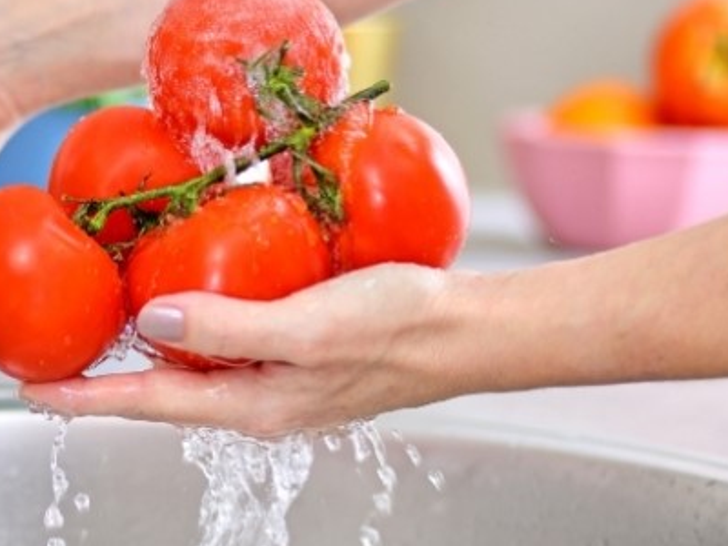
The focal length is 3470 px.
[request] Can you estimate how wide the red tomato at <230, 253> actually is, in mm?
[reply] ~67 millimeters
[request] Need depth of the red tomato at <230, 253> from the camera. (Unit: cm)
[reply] ~114.2 centimeters
